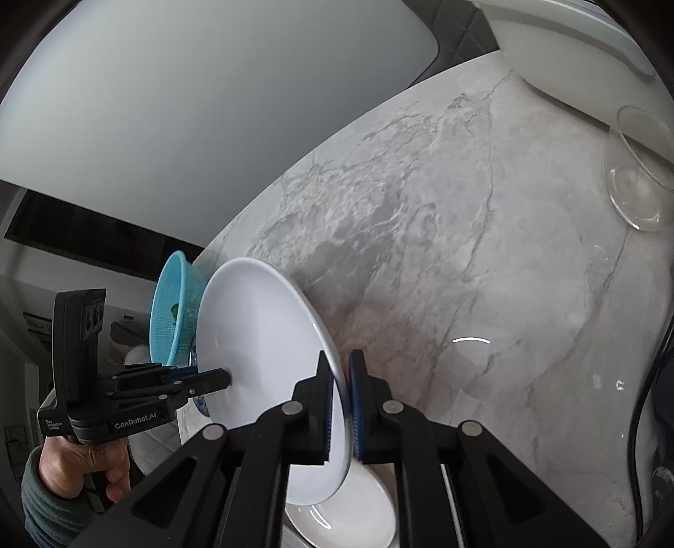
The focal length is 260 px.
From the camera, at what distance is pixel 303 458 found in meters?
0.065

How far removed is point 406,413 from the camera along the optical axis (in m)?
0.074

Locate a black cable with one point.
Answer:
(636, 422)

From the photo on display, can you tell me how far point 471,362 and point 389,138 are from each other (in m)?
0.270

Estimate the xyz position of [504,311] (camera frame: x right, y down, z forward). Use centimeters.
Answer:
(12.9, 1.5, 17.0)

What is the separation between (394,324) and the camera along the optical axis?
0.228 m

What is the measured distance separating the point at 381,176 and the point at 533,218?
17.3 cm

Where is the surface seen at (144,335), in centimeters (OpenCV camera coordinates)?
(-155.4, 35.2, 161.5)

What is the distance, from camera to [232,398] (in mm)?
209

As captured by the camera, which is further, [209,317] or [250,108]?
[250,108]

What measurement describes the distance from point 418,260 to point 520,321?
0.106 metres

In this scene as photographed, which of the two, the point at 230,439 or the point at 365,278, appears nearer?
the point at 230,439

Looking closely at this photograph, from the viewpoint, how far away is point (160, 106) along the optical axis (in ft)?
1.536

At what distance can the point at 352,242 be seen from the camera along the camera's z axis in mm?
279

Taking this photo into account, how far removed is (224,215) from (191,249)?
6.874ft

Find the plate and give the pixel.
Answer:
(261,350)

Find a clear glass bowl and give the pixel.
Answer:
(640, 181)

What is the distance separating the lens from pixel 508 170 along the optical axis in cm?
18.2

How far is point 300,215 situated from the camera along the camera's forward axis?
348 mm

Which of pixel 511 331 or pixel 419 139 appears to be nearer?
pixel 511 331
